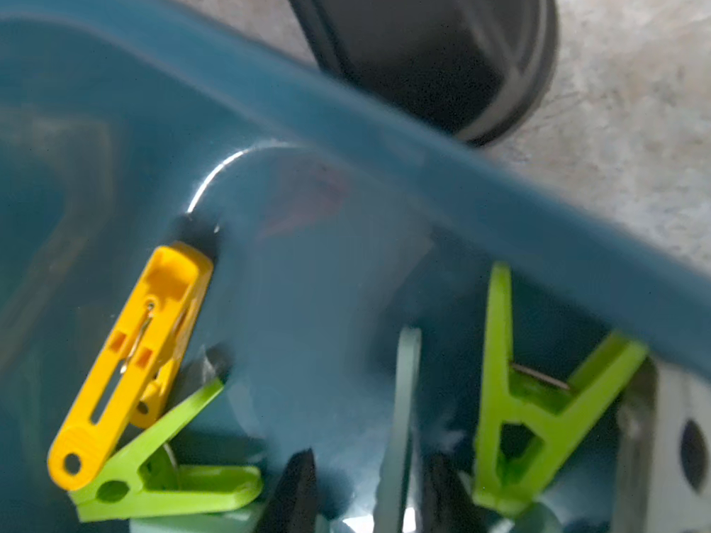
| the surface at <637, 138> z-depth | 9 centimetres |
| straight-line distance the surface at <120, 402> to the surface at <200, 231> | 4 centimetres |
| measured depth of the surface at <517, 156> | 9 centimetres |
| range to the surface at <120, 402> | 12 centimetres |
